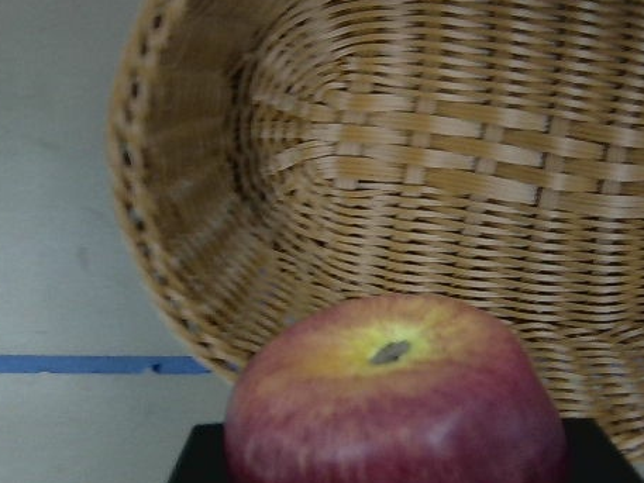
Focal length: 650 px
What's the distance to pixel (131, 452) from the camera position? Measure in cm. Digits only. 35.8
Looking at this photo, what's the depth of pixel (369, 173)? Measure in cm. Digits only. 30.8
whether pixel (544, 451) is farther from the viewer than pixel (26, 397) Nope
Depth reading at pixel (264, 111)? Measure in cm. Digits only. 30.3
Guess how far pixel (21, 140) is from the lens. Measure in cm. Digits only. 31.9
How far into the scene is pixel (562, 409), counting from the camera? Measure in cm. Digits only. 29.3
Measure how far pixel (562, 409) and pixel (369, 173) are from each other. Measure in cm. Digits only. 13.7
